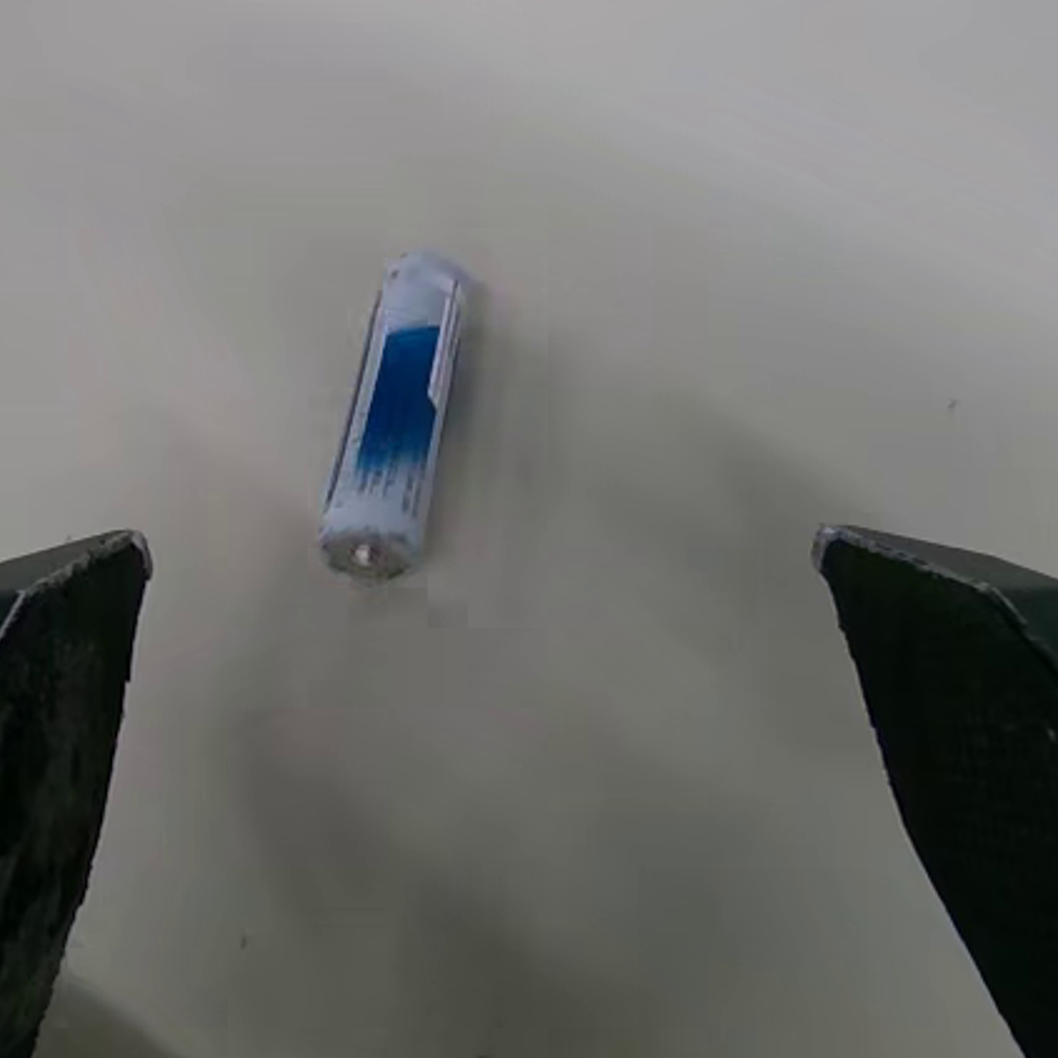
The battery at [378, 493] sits 12.1 cm from the camera.
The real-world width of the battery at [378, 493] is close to 1.2 cm.
